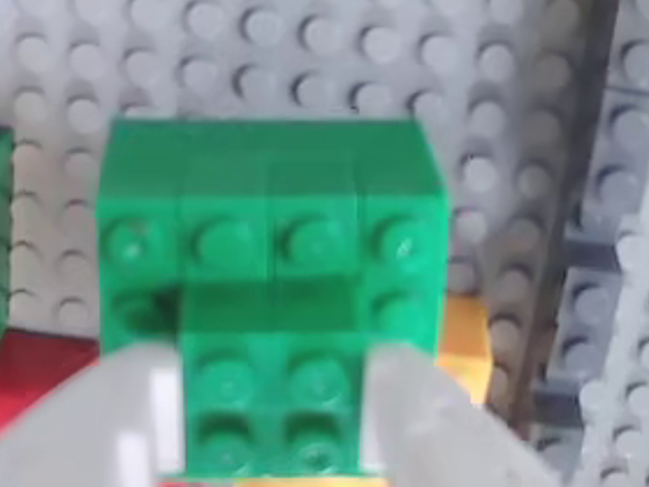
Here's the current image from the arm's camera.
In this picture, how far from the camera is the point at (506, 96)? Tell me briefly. Approximately 0.164 metres.
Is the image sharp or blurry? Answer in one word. Blurry
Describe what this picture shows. A close-up from above shows a gripper's pale fingers around a small green toy brick in front of more green bricks, with grey studded plates behind and bits of red and yellow-orange bricks nearby.
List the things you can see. Green, red and yellow-orange toy bricks, grey studded plates, gripper fingers
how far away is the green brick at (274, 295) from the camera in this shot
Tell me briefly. About 0.112 metres.
